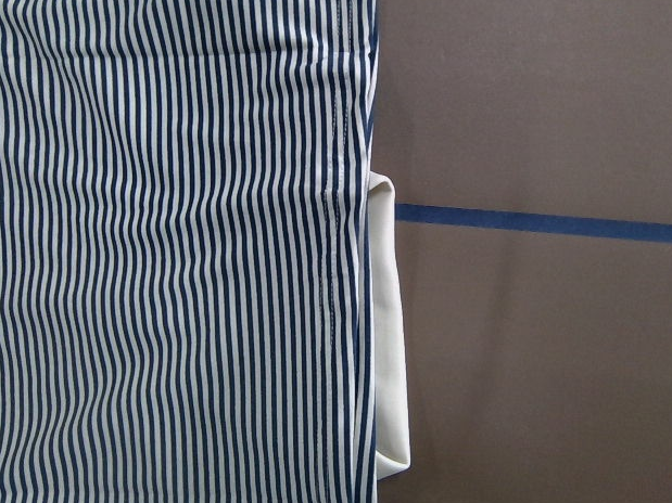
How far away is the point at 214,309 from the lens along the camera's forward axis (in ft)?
0.946

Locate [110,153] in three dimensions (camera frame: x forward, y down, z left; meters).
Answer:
(0.293, -0.057, 0.132)

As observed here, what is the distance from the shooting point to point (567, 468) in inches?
10.80

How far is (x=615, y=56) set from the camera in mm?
271

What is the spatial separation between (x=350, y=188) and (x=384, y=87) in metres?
0.066

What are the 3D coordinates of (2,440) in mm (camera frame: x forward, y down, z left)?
(305, 115, 202)

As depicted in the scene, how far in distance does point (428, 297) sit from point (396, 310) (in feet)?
0.065

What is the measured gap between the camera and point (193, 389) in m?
0.290

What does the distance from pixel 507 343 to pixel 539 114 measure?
128 mm

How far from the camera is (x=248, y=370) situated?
0.286m

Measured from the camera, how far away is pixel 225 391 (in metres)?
0.287

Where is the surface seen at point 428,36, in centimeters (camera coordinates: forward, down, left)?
(28.4, -12.3, -5.2)

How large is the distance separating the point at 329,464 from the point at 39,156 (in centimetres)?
24.9

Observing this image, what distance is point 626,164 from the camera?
0.270 metres

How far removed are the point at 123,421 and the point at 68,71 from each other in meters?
0.209

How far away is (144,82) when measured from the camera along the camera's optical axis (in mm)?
293

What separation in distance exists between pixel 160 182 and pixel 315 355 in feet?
0.435

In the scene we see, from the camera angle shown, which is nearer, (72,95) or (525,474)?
(525,474)

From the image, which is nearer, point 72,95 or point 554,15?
point 554,15

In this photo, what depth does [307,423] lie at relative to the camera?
28.1 centimetres
